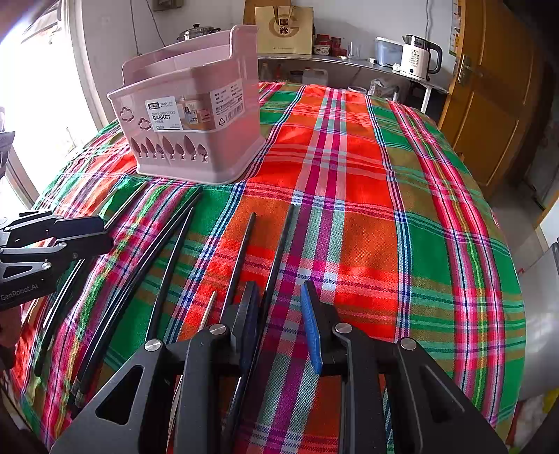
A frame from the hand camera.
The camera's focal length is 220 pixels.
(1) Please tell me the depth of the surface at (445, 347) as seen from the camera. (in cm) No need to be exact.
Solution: 9
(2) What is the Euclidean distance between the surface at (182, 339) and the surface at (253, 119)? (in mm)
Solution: 204
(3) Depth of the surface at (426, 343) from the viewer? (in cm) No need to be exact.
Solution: 10
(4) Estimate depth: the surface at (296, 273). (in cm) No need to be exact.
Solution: 13
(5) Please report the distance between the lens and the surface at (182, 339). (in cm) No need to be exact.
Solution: 11
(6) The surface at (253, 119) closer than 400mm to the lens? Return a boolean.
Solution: True
